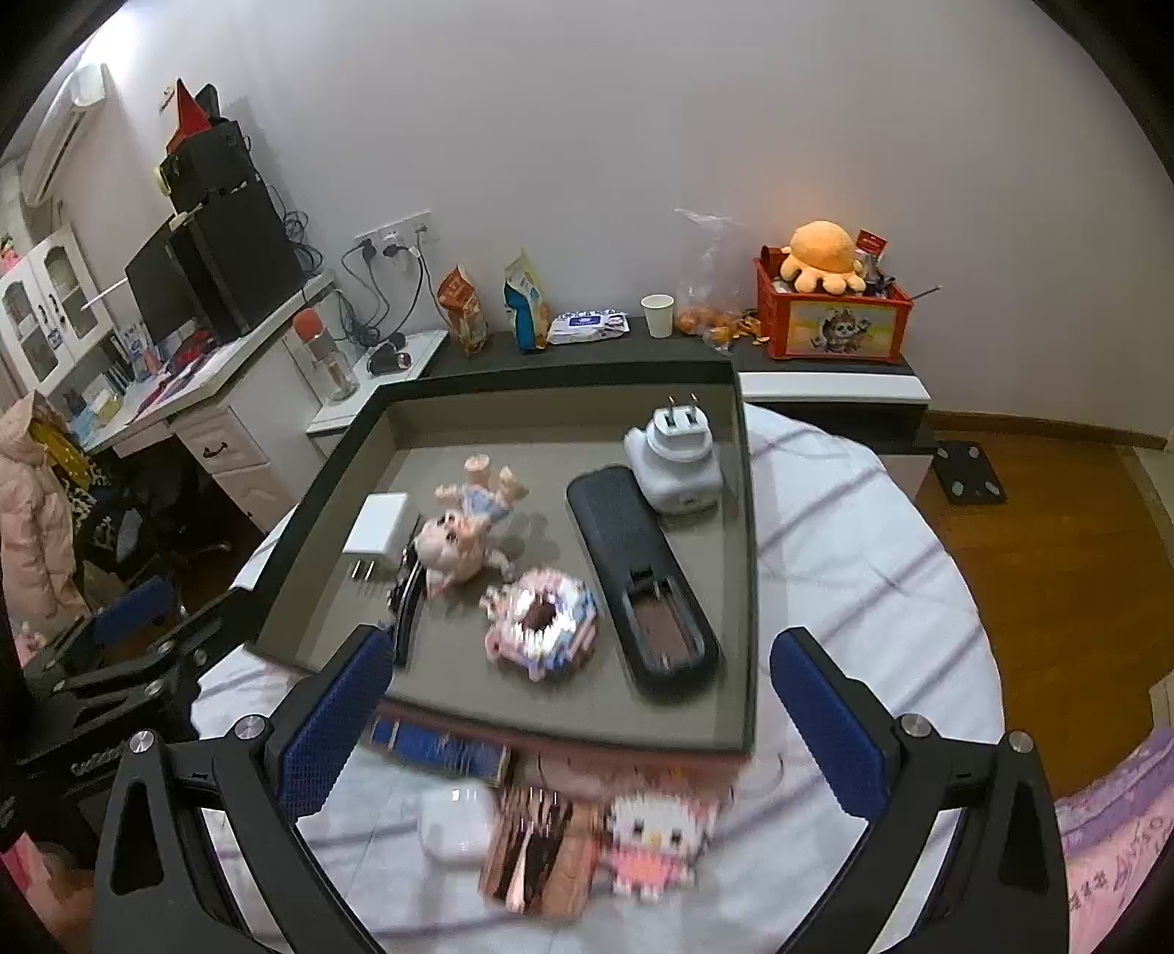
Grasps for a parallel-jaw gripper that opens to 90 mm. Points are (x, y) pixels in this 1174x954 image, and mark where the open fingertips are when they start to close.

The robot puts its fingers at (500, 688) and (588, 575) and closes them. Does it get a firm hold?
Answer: Yes

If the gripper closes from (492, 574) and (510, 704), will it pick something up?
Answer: No

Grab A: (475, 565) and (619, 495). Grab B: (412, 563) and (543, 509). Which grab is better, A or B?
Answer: B

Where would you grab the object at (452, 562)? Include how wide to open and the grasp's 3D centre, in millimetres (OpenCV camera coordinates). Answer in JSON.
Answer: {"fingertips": [[454, 484], [494, 583]], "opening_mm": 86, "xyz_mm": [-63, 15, 262]}

